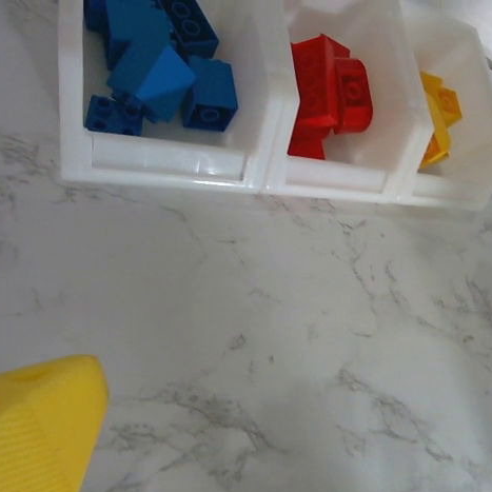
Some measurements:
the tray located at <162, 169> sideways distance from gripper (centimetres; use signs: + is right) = -9.3
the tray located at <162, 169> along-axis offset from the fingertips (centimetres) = 17.2
